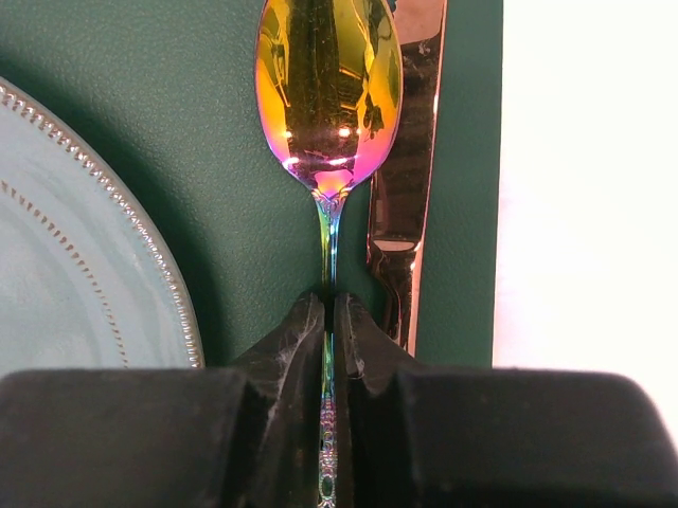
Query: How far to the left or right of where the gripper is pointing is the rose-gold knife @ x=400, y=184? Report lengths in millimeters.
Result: 24 millimeters right
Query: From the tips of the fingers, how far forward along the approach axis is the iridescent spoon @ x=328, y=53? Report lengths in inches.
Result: Approx. 1.0 inches
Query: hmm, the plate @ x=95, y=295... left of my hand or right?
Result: Left
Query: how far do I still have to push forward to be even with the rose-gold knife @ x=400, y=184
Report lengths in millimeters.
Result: Approx. 25 millimeters
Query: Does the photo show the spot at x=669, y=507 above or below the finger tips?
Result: Below
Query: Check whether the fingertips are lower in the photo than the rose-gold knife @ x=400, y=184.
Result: Yes
